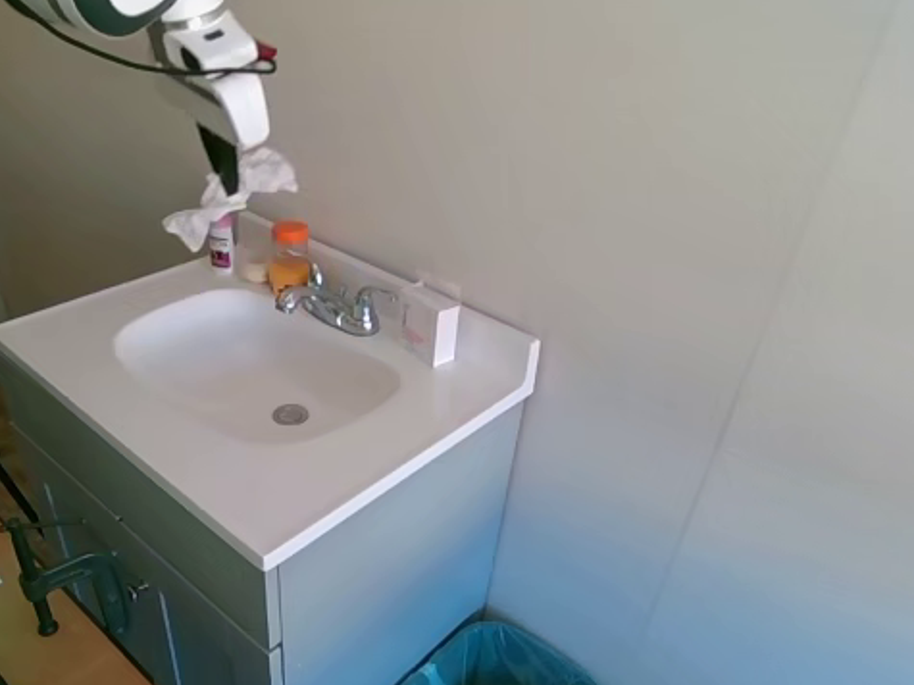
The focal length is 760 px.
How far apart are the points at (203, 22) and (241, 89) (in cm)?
7.3
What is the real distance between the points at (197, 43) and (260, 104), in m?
0.08
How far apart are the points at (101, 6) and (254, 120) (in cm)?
17.6
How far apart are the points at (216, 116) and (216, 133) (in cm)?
4.7
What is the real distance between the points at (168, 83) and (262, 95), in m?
0.18
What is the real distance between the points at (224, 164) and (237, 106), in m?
0.13
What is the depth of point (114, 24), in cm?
68.5
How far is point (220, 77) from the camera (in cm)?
75.9
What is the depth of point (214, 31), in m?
0.76
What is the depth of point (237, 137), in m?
0.80
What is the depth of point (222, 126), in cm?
81.9
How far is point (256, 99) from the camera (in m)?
0.78
